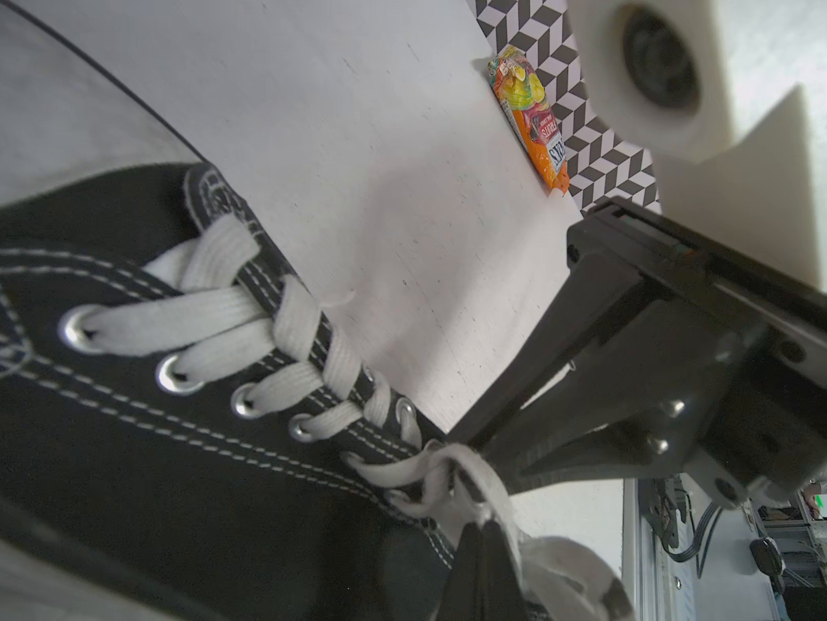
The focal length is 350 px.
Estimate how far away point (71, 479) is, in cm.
6.7
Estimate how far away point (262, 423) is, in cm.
9.4
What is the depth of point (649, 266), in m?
0.104
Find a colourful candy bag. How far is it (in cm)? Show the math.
Position in the image: (520, 91)
Edges: (499, 54), (568, 183)
Apparent span = √((568 - 499)² + (183 - 54)²) = 146 px
Physical span ≈ 16.5 cm
Depth = focal length × physical span / apparent span = 350 × 16.5 / 146 = 39.6 cm
